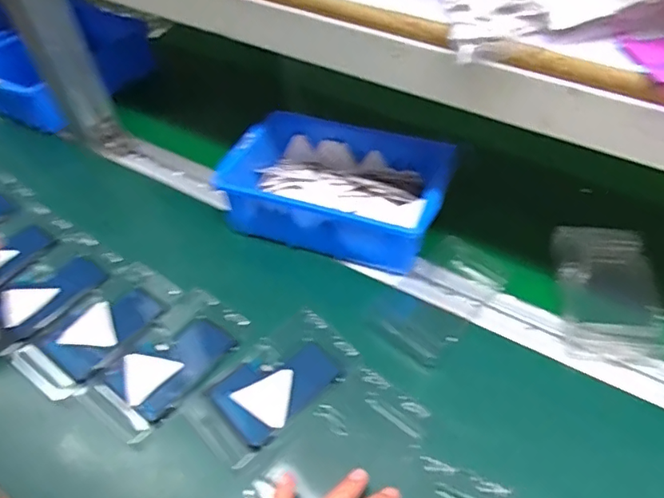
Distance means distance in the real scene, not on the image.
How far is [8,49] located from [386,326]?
577 millimetres

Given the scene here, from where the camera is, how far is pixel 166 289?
1.582 feet

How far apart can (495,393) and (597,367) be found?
0.09 meters

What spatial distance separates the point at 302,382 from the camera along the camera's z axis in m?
0.42

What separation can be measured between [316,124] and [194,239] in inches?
6.71

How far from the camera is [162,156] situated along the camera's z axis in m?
0.65

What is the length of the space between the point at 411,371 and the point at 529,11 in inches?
10.38

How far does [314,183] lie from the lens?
0.53 m

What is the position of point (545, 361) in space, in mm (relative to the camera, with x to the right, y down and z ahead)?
(168, 88, 420)

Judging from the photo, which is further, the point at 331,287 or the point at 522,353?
the point at 331,287

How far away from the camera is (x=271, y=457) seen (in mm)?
396

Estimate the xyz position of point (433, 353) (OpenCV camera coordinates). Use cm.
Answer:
(8.1, 8.3, 42.8)

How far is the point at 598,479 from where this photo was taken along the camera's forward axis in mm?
364

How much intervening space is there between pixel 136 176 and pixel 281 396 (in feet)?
0.98

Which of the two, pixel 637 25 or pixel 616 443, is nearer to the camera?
pixel 637 25

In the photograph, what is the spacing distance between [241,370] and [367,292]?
0.12 metres

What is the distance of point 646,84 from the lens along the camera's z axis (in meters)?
0.29

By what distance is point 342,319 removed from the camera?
470 millimetres

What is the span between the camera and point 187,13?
0.66 metres

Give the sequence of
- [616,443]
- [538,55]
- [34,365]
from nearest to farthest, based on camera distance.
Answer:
[538,55]
[616,443]
[34,365]

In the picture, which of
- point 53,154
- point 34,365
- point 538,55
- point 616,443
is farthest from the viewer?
point 53,154

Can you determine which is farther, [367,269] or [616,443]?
[367,269]

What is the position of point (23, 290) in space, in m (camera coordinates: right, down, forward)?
(-0.272, 0.037, 0.500)
